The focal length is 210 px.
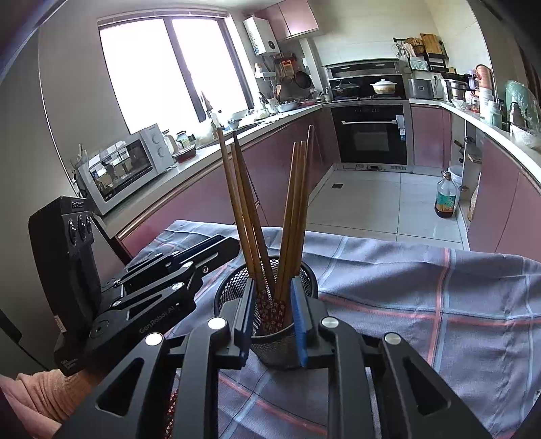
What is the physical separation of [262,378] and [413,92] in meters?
2.357

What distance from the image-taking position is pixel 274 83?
1.885 m

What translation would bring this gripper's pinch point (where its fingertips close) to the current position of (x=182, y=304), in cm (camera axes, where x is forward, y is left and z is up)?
(-1.4, 5.7, -0.7)

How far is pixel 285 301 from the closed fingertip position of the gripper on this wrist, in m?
0.058

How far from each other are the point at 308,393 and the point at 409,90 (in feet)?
8.277

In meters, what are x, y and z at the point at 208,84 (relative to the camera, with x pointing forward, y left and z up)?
(1.499, 0.592, 1.390)

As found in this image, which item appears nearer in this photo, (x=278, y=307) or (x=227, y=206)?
(x=278, y=307)

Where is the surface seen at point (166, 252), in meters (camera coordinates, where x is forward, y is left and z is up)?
(0.427, 0.238, -0.042)

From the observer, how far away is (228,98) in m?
1.739

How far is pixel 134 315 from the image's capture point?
10.0 cm

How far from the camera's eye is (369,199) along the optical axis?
1644 mm

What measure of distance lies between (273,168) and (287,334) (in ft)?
4.091

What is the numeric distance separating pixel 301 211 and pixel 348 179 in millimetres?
2093

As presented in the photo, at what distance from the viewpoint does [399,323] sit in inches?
7.26

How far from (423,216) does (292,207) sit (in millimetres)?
1574

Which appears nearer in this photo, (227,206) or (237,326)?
(237,326)

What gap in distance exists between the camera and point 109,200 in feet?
2.230

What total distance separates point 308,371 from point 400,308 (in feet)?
0.414

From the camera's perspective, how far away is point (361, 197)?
1.701m

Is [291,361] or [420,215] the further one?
[420,215]

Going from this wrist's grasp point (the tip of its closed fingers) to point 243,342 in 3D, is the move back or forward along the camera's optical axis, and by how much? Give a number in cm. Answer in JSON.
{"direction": "back", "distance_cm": 5.3}

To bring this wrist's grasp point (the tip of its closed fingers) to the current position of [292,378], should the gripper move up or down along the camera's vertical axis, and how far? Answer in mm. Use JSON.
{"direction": "down", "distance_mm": 114}

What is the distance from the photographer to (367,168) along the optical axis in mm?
2046

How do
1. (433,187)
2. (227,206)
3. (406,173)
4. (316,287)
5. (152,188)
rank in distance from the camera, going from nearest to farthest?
(316,287) < (152,188) < (227,206) < (433,187) < (406,173)

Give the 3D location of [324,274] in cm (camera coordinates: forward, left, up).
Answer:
(27.5, -7.2, -5.5)

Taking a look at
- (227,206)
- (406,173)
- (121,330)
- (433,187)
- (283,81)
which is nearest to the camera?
(121,330)

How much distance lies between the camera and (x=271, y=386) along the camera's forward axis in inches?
6.92
